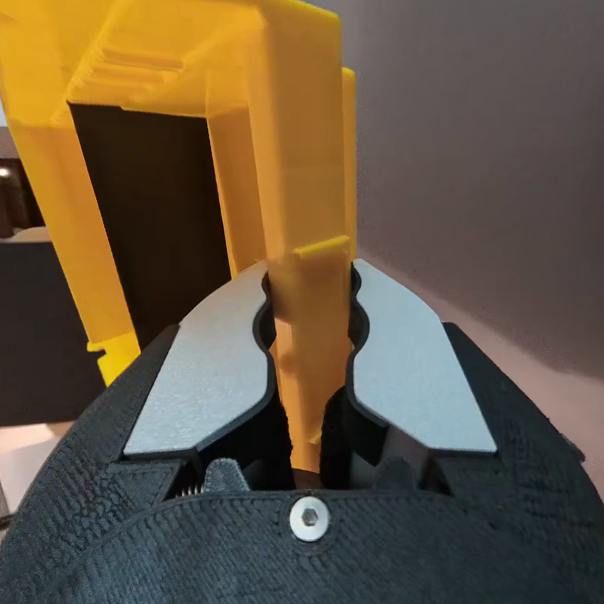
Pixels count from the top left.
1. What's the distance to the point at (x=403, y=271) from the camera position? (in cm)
27.3 centimetres
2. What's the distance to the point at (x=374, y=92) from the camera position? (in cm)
27.5 centimetres
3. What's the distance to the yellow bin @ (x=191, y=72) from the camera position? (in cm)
12.8 centimetres
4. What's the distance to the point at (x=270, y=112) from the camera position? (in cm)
8.6 centimetres
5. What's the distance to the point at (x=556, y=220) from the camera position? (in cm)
16.2 centimetres
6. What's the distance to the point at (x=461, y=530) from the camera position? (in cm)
4.9 centimetres
